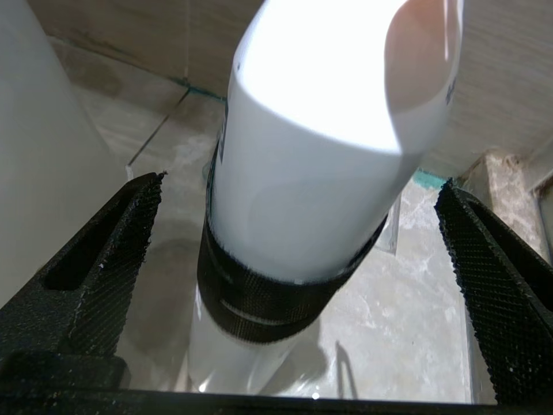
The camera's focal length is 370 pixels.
How far are the spot at x=200, y=147 and the spot at x=93, y=60 from each other?
a) 36.6 centimetres b) 19.6 centimetres c) 68.6 centimetres
b)
Where along the depth axis is the spot at x=4, y=206, counting from the camera?
a) 36.0 centimetres b) 19.9 centimetres
b)
Range to the spot at x=93, y=60?
a) 46.1 centimetres b) 98.5 centimetres c) 210.8 centimetres d) 21.5 centimetres
a)
Quick one: the spot at x=43, y=148 or the spot at x=200, y=147, which is farther out from the camera?
a) the spot at x=43, y=148 b) the spot at x=200, y=147
b)
Could you estimate how far the spot at x=463, y=138 is from the camera?
a) 73.2 centimetres b) 40.5 centimetres
b)
What distance is there between the spot at x=43, y=148 and the spot at x=463, y=138?
a) 22.8 centimetres b) 39.4 centimetres c) 117.0 centimetres d) 67.9 centimetres
b)
